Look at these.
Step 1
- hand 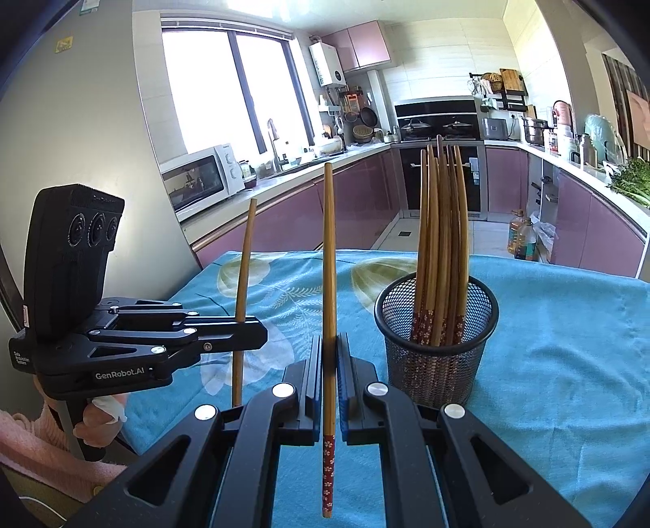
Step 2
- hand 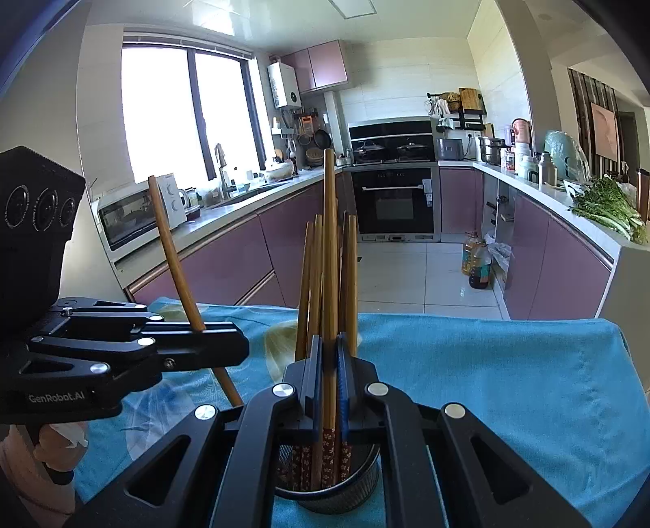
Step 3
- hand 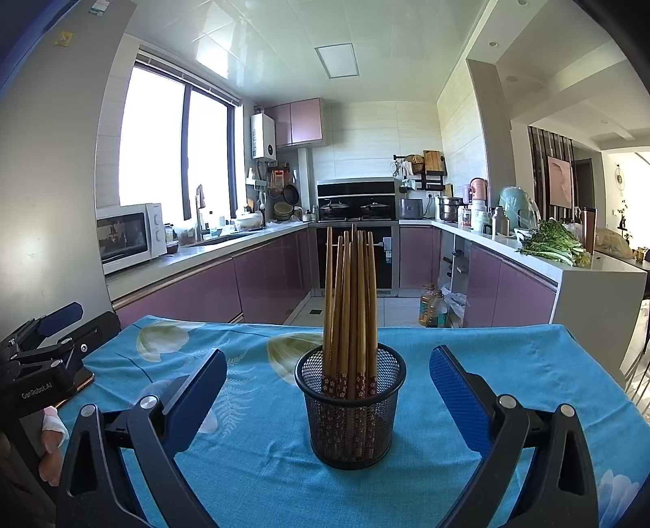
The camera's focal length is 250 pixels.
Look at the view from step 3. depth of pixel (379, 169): 8.8 ft
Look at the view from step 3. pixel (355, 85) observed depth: 6.6 ft
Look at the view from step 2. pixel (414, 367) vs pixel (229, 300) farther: pixel (229, 300)
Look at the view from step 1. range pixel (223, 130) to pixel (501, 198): 7.8 ft
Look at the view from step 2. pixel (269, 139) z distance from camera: 6.8 ft
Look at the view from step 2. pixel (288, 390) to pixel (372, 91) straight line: 9.8 ft
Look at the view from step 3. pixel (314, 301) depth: 8.4 ft
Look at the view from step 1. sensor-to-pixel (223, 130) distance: 4.5 ft
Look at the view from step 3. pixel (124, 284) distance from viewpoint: 1.9 ft
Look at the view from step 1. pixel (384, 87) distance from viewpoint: 7.0 ft
